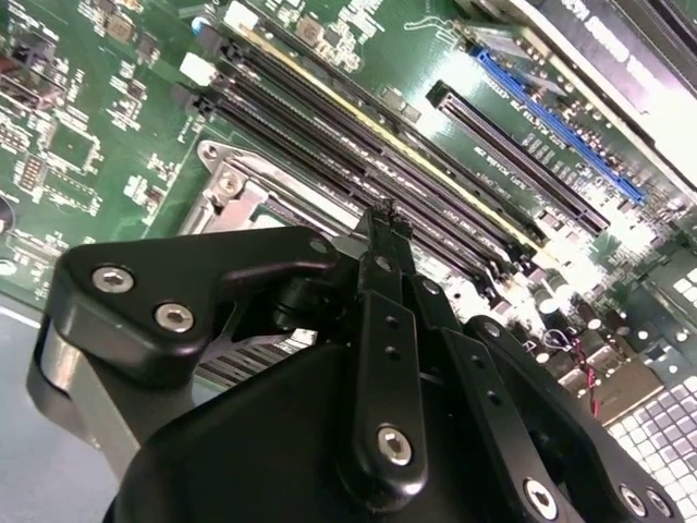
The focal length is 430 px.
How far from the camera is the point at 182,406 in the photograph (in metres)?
0.070

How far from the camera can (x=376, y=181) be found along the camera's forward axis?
17.0 centimetres

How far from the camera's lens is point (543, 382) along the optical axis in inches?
4.04

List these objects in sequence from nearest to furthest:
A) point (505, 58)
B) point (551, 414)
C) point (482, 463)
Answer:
point (482, 463)
point (551, 414)
point (505, 58)

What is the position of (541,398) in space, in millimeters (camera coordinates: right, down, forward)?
(45, 32, 98)

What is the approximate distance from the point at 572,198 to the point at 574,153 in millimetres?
18

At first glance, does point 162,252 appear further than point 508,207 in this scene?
No

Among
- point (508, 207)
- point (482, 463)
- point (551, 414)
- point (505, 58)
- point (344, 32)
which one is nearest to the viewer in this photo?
point (482, 463)

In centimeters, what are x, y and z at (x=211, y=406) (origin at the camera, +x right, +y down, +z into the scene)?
(-2.1, 2.3, 6.6)

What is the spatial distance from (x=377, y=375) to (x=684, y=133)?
87mm

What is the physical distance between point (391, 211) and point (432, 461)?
98 mm

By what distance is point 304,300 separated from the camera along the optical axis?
0.108 metres

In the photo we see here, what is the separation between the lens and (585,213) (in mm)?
170

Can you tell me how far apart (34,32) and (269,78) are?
3.19 inches

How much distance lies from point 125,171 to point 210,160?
0.117ft

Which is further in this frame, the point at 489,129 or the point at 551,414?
the point at 489,129

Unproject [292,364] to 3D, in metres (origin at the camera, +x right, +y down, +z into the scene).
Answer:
(-0.010, 0.020, 0.080)

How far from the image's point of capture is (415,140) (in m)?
0.163

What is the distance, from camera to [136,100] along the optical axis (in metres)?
0.157

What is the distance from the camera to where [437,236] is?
0.187 metres

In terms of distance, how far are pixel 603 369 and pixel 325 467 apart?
0.194 meters

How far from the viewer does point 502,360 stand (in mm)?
107

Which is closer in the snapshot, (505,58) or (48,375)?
(48,375)
